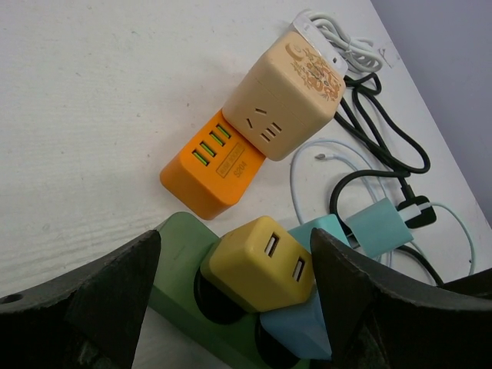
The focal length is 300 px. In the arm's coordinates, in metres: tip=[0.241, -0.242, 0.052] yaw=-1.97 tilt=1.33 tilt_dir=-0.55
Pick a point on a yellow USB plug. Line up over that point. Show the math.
Yellow USB plug: at (257, 261)
Where the gripper would land: (234, 236)
Offset right in the image ≈ -0.001 m
Offset up in the image ≈ -0.017 m
Image right, in the arm's axes = (cos(yaw), sin(yaw)) = (cos(-1.97), sin(-1.97)) = (-0.389, -0.921)
Image up, in the arm's axes = (-sin(yaw), cos(yaw)) = (0.921, -0.389)
Move = offset right * image right + offset up * image up = -0.001 * (-0.389, -0.921) + (-0.017) * (0.921, -0.389) = (-0.015, 0.008) m
New position = tip + move = (0.241, -0.242) + (-0.015, 0.008) = (0.226, -0.234) m
Distance to move = sqrt((-0.015)^2 + 0.008^2) = 0.017 m
Lined up already (within 0.02 m)? 0.017 < 0.02, so yes
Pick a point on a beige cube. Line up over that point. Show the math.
Beige cube: at (284, 96)
Where the gripper would land: (234, 236)
Offset right in the image ≈ 0.019 m
Offset up in the image ≈ 0.083 m
Image right, in the arm's axes = (cos(yaw), sin(yaw)) = (cos(-1.97), sin(-1.97)) = (-0.389, -0.921)
Image up, in the arm's axes = (-sin(yaw), cos(yaw)) = (0.921, -0.389)
Move = offset right * image right + offset up * image up = 0.019 * (-0.389, -0.921) + 0.083 * (0.921, -0.389) = (0.069, -0.050) m
New position = tip + move = (0.241, -0.242) + (0.069, -0.050) = (0.310, -0.292) m
Distance to move = sqrt(0.069^2 + (-0.050)^2) = 0.085 m
Lined up already (within 0.02 m)? 0.085 >= 0.02, so no
